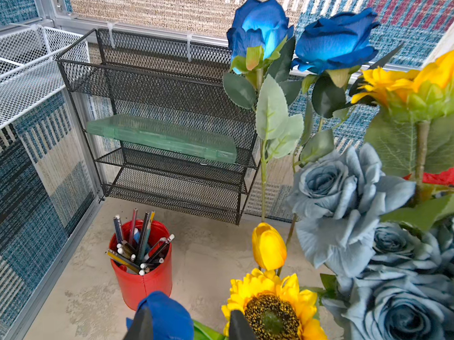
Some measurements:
Across, is the yellow tulip bud at <269, 245> bigger than 1.8 inches?
1: No
2: Yes
Answer:
1
Can you tell how far the small sunflower at <274, 319> is from the camera?
1: 8.5 inches
2: 5.6 inches
Answer:
1
